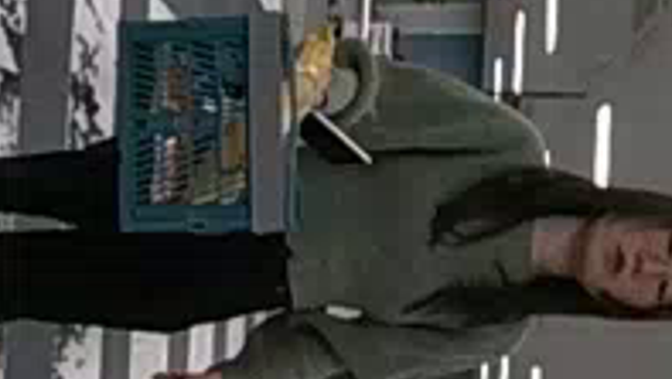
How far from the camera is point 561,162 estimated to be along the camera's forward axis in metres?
7.93

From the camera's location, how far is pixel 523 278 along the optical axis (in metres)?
1.22

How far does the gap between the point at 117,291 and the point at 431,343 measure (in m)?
0.53

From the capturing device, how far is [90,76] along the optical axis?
2.60 metres

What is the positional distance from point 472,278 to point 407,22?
1333.4 cm

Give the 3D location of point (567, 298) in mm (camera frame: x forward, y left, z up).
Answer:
(1248, -363, -178)

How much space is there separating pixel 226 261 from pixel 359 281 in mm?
218

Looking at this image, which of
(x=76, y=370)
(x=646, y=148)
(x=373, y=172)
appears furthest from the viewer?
(x=646, y=148)

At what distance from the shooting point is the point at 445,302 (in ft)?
3.98

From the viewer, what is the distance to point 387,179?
1.18 meters

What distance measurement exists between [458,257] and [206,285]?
405 mm

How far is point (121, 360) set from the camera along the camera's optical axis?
2.95 m

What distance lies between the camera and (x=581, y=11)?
24.582 ft

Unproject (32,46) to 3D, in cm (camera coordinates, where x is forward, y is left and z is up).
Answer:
(217.4, 92.2, 44.1)

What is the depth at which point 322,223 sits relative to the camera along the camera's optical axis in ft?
3.89

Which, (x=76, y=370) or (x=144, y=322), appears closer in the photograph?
(x=144, y=322)

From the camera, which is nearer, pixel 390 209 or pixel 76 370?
pixel 390 209

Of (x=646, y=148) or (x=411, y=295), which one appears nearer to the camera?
(x=411, y=295)

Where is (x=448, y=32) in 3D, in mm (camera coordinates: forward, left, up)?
(13980, -1910, 2762)

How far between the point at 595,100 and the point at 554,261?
5.92 meters

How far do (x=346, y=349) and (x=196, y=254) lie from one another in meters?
0.31

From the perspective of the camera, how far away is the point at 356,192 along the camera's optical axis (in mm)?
1183

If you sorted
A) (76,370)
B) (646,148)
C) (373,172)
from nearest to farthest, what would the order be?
(373,172) < (76,370) < (646,148)
